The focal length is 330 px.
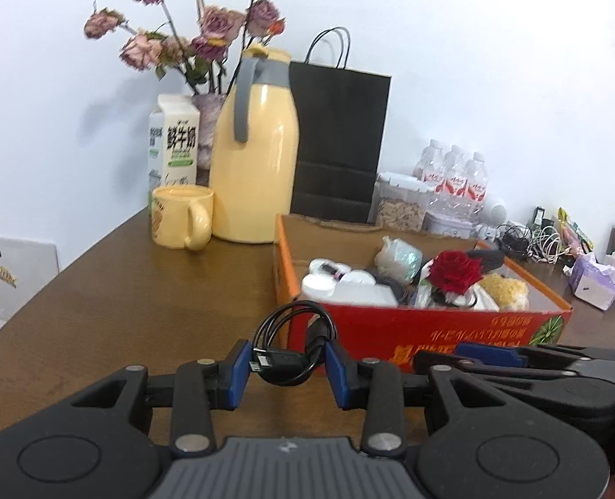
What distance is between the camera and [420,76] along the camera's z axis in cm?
66.6

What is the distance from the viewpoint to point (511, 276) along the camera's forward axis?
15.48 inches

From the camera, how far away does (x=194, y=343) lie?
26.8 cm

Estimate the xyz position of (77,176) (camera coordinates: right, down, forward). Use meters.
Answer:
(-0.589, -0.199, 0.679)

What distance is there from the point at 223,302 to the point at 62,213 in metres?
0.70

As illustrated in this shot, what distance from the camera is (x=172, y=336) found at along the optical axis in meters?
0.27

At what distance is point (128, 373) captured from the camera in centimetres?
8.5

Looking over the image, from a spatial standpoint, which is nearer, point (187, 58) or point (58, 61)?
point (187, 58)

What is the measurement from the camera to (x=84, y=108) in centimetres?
62.3

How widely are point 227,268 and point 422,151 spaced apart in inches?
21.96

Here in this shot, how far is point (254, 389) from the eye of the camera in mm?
229

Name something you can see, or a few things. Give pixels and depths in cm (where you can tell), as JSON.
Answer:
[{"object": "yellow mug", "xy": [179, 221], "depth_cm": 43.5}, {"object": "milk carton", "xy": [174, 144], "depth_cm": 51.8}, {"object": "yellow sponge", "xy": [505, 291], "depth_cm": 32.5}, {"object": "coiled black USB cable", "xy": [294, 347]}, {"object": "red cardboard box", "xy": [424, 330], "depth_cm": 23.3}, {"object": "yellow thermos", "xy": [255, 167], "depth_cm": 47.2}]

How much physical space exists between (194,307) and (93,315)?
10.8cm

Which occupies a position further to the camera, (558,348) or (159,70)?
(159,70)

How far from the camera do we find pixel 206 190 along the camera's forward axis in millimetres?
496

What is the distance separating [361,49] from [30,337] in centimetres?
78.2

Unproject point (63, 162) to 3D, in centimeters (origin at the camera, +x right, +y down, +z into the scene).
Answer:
(-63.3, -24.1, 66.1)

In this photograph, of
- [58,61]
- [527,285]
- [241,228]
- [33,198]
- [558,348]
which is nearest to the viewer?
[558,348]
